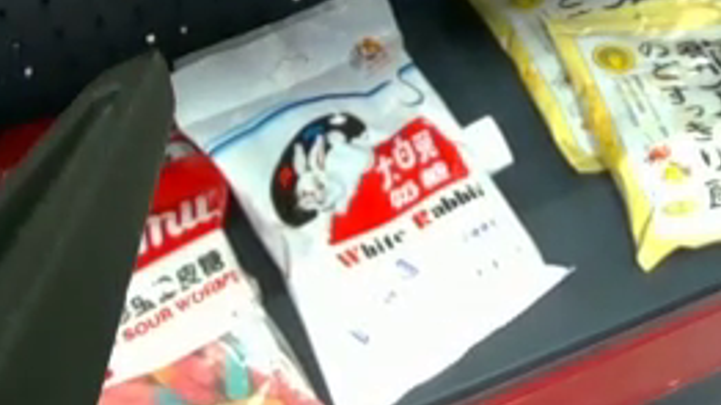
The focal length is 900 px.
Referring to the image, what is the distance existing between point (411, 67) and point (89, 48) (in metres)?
0.206

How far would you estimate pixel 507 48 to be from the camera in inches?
23.17

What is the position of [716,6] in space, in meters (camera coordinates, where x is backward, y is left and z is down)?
(-0.583, -0.241, -0.132)

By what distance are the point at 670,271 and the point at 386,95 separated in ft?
0.608

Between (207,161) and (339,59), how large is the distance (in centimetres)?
10.0

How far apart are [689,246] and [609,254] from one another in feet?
0.142

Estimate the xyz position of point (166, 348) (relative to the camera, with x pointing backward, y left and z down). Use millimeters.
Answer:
(-447, 90, 68)

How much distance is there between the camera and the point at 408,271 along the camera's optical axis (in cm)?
46.4

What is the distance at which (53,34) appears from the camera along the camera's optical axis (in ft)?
1.847

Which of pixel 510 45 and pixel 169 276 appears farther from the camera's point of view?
pixel 510 45

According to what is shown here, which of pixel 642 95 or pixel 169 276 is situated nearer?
pixel 169 276

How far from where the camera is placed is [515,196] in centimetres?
52.3

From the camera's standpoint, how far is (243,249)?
1.598 feet

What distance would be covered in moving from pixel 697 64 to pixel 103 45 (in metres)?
0.374

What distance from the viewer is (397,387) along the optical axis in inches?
17.79

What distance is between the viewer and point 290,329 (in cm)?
46.7

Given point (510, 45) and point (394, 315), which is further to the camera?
point (510, 45)

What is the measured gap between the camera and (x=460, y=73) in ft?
1.923

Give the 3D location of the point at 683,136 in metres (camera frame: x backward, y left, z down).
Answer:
(-0.506, -0.187, -0.038)

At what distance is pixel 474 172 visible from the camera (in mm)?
490

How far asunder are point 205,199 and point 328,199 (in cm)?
6.3
